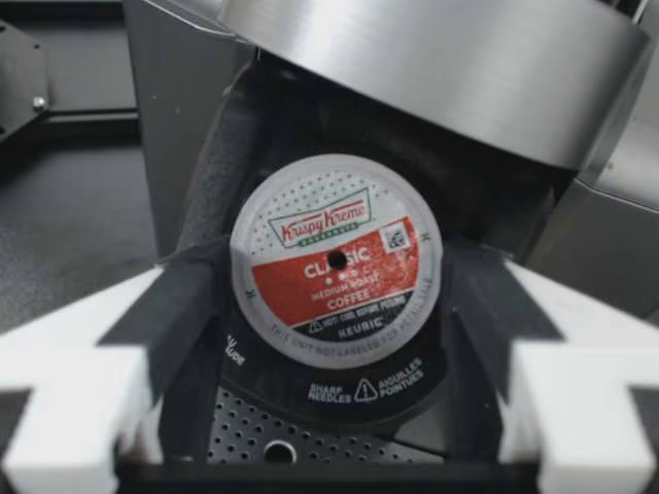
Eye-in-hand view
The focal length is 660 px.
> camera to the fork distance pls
can't see any fork
> Give a pixel on a coffee capsule, and its distance along the optical axis in millimetres.
(337, 260), 118mm
